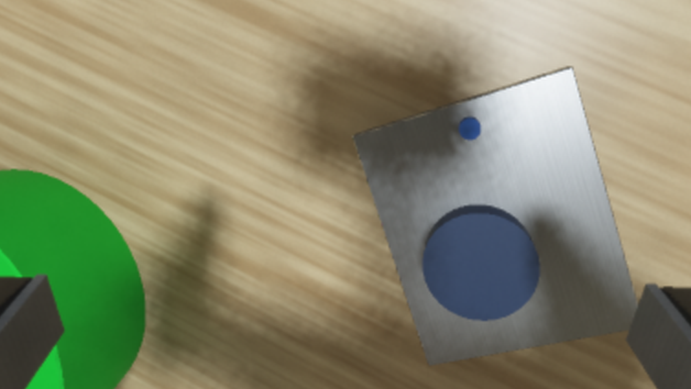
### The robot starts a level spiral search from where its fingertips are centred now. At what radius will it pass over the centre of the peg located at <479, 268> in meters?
0.04

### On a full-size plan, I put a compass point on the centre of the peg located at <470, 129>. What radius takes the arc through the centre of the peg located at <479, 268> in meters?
0.04

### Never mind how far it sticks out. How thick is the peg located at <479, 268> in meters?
0.04

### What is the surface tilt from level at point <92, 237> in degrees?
83

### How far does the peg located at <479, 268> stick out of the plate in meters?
0.01

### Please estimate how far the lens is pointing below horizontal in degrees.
71

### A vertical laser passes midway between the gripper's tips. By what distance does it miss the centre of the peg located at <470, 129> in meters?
0.03

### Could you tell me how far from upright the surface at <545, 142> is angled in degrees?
90

